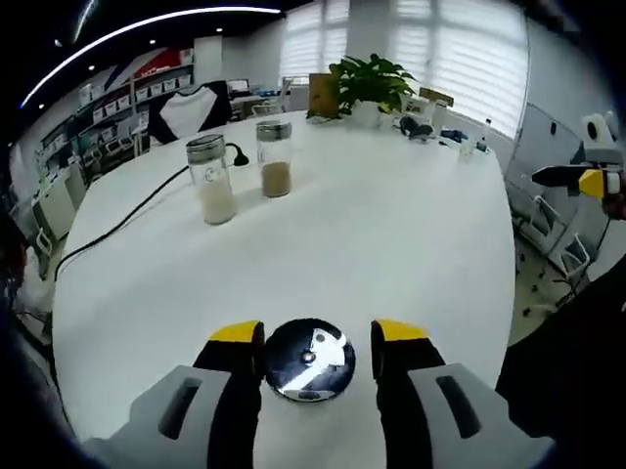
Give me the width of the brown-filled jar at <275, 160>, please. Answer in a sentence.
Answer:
The width of the brown-filled jar at <275, 160> is 5.2cm.
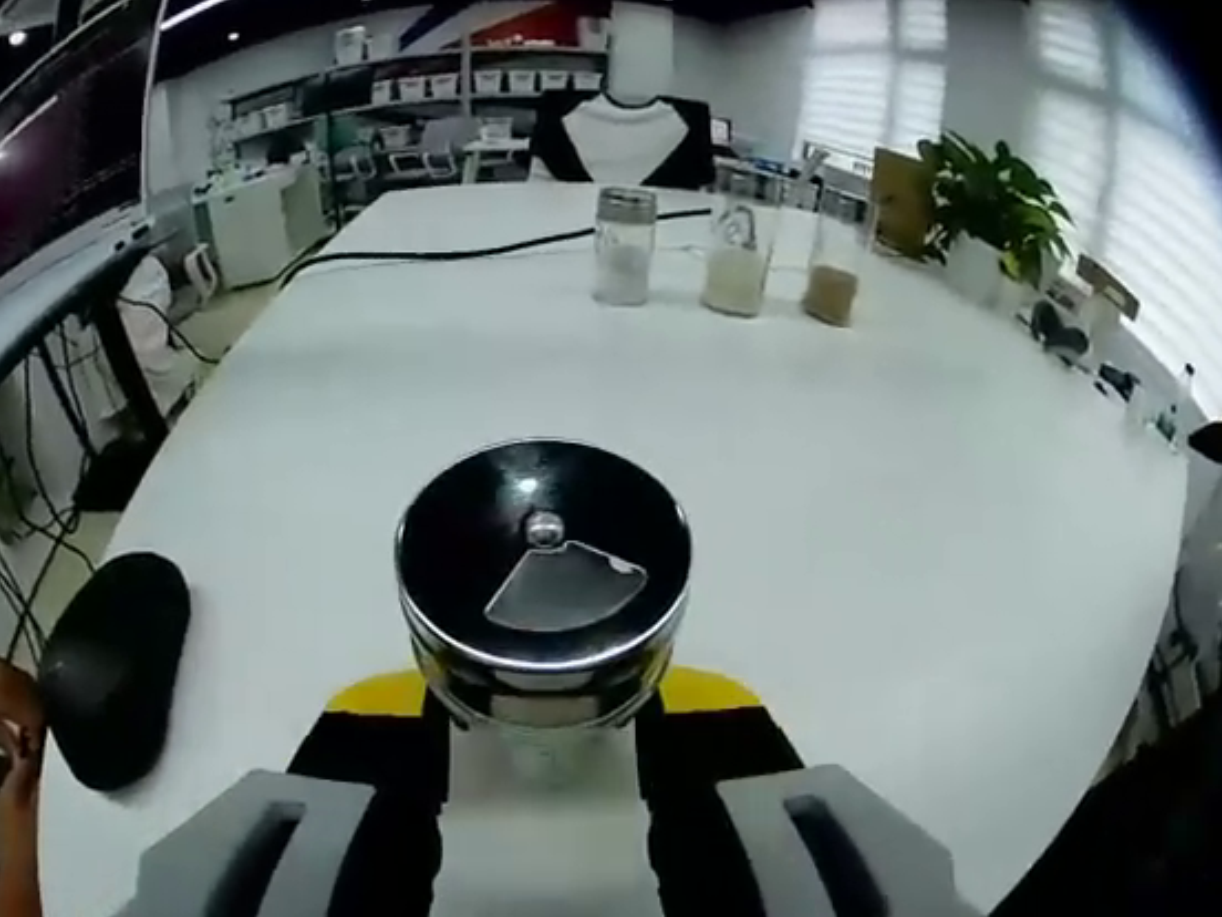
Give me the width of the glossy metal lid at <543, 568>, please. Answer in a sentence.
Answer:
The width of the glossy metal lid at <543, 568> is 4.7cm.
